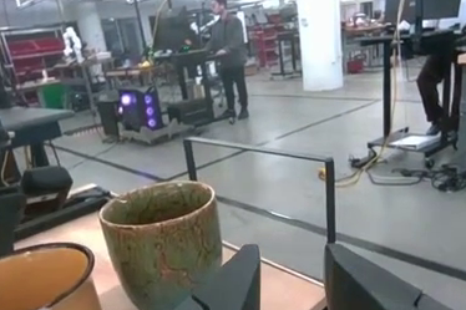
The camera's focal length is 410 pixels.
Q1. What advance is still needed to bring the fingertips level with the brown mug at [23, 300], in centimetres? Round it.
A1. Something like 18cm.

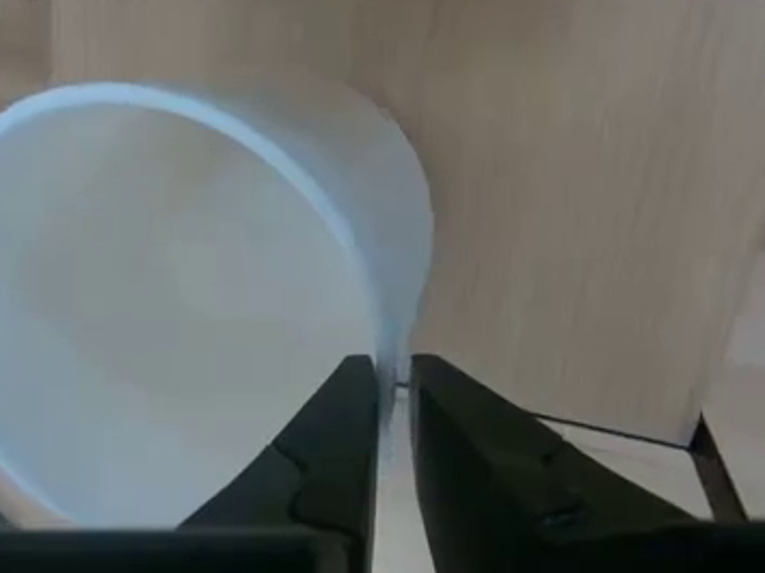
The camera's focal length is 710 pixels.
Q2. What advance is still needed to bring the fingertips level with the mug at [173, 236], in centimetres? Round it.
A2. Something like 6cm.

